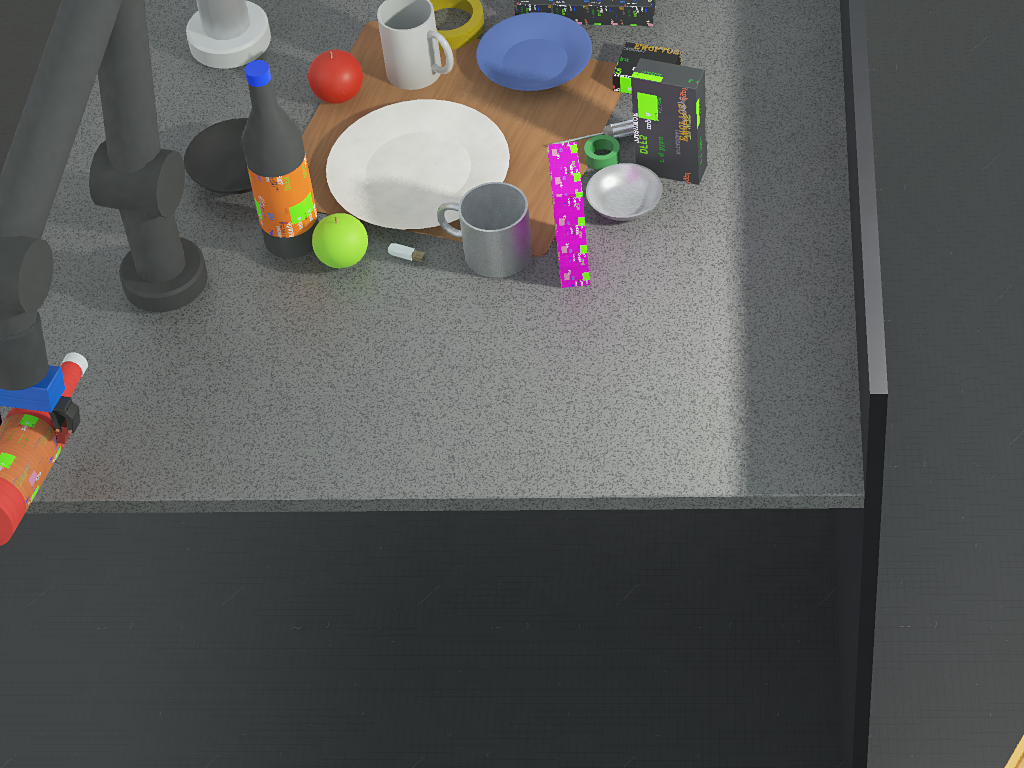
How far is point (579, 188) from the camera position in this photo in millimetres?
3025

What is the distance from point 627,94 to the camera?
11.070 ft

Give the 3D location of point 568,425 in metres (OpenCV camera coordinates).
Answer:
(0.069, 0.051, 3.001)

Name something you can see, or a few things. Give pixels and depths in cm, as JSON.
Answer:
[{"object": "bowl", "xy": [624, 191], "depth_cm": 324.8}, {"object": "bottle", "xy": [277, 170], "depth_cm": 310.0}]

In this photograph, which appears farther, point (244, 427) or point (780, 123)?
point (780, 123)

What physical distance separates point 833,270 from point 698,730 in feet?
2.883

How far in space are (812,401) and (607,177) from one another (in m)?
0.458

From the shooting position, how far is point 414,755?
370.2 cm

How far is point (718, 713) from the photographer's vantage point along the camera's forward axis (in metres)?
3.707

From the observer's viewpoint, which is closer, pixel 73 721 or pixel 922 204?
pixel 73 721

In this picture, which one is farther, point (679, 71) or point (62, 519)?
point (62, 519)

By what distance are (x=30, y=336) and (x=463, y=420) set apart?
0.550 meters

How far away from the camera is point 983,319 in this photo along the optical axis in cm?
417.3

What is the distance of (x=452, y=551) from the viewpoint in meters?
3.944

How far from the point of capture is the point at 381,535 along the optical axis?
13.048ft

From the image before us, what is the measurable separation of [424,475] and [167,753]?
0.987 meters

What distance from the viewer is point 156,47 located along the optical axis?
138.44 inches

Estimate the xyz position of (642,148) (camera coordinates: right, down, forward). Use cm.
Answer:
(17.2, -31.0, 323.4)
